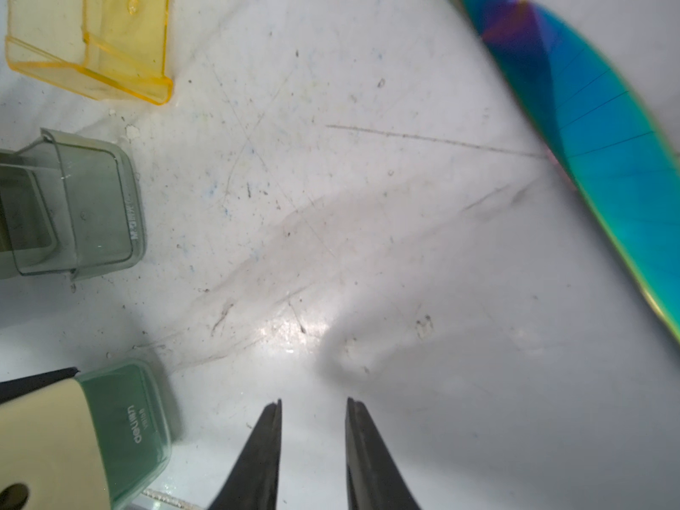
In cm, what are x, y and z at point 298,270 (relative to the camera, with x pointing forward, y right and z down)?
(11.1, -1.7, 0.6)

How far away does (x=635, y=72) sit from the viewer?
7.8 cm

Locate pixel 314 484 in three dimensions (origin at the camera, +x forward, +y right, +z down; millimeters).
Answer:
(124, -12, 93)

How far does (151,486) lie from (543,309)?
0.214 m

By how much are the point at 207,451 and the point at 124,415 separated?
4.3cm

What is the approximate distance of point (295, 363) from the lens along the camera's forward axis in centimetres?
11.8

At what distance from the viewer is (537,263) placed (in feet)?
0.293

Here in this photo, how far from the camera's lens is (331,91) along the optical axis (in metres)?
0.098

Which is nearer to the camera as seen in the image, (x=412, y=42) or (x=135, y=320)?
(x=412, y=42)

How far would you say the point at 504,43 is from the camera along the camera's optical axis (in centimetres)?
8.1

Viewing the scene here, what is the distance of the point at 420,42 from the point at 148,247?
0.138m

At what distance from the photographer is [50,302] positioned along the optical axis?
161mm

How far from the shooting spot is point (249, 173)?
0.363 ft

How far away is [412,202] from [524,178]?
3.1 centimetres

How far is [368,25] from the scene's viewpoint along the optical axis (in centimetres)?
9.2

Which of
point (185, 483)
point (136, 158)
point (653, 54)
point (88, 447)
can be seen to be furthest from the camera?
point (185, 483)

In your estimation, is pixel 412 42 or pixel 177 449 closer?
pixel 412 42

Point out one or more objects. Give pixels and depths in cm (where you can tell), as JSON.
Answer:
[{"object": "dark green tray", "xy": [125, 420], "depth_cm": 12.2}, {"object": "shiny teal strip", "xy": [624, 177], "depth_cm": 7.8}, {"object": "loose yellow tray", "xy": [94, 43]}]
